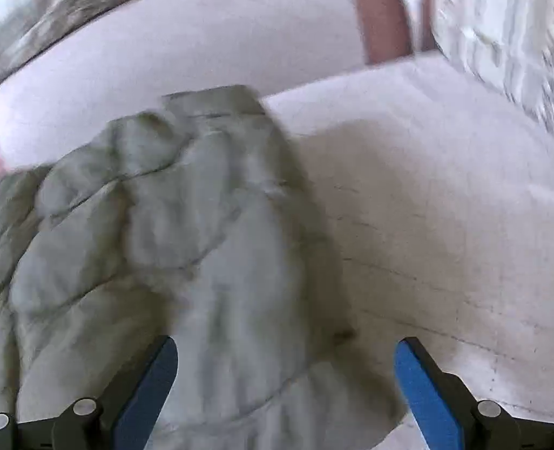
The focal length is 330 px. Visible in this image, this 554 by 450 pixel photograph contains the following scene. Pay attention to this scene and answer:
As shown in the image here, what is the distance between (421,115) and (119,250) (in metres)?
0.350

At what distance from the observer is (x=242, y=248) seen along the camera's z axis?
16.7cm

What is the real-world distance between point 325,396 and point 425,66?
0.490 m

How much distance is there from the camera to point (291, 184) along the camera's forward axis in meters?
0.190

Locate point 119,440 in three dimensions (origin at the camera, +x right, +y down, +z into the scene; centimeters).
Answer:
(-3.7, 4.9, 5.9)

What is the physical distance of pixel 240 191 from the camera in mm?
194

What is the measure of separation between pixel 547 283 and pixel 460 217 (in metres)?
0.097

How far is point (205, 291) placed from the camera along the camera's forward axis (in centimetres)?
16.0

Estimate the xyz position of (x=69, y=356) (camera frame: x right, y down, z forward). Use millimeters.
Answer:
(-112, 68, 142)

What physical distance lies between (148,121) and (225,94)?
70 millimetres

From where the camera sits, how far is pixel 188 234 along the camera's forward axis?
19.3 cm

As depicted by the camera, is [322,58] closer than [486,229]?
No

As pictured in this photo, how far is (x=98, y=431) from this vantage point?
0.058 metres

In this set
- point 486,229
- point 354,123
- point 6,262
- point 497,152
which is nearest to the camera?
point 6,262

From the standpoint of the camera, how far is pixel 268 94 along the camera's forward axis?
0.477m

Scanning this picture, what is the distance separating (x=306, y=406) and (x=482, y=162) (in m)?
0.295

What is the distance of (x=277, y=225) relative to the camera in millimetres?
169

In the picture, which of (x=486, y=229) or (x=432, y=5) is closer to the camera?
(x=486, y=229)

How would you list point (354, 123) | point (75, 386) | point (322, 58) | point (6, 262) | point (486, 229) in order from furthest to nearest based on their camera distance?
point (322, 58), point (354, 123), point (486, 229), point (6, 262), point (75, 386)

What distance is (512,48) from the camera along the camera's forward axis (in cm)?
31.3

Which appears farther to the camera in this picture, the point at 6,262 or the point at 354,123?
the point at 354,123

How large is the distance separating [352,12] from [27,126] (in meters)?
0.538

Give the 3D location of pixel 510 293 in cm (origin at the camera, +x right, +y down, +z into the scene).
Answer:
(17.7, 4.9, 20.2)
